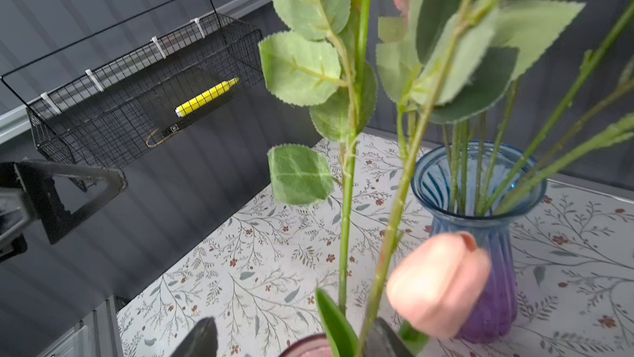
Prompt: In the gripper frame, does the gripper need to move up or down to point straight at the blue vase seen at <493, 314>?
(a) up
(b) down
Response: (b) down

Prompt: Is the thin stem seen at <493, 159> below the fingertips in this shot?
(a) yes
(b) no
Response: (b) no

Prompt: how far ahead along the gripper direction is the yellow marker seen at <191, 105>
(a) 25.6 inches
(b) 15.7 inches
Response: (b) 15.7 inches

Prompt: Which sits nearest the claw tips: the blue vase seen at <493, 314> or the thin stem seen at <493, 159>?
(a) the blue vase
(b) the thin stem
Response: (b) the thin stem

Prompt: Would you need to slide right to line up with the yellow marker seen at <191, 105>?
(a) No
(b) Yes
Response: (a) No

